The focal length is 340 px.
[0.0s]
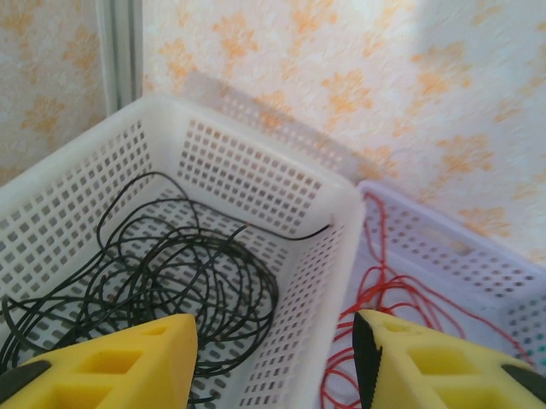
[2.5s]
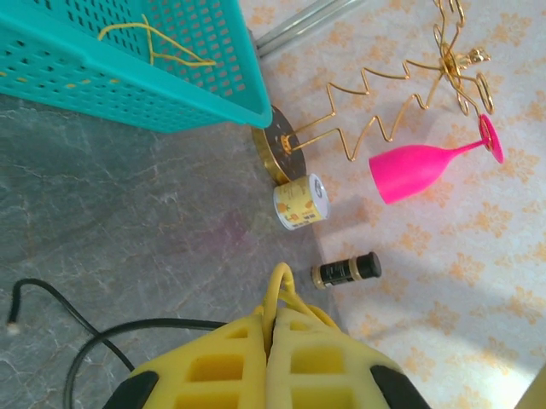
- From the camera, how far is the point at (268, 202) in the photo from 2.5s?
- 500 mm
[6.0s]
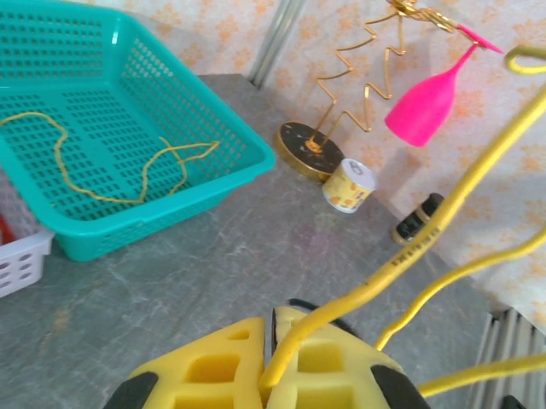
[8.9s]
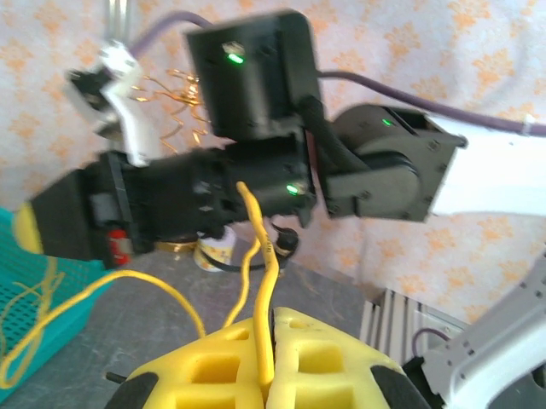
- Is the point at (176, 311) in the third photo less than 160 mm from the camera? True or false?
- false
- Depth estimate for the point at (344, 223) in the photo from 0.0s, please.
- 331 mm
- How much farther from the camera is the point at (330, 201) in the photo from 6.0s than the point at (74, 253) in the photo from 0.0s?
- 270 mm
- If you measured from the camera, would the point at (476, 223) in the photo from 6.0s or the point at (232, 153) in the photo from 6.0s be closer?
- the point at (232, 153) in the photo from 6.0s
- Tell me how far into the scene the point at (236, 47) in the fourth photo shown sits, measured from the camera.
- 167 mm
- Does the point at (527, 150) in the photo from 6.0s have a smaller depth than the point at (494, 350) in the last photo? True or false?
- false
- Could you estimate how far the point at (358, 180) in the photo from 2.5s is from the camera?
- 646 mm
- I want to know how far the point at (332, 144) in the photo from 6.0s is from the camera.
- 701 mm
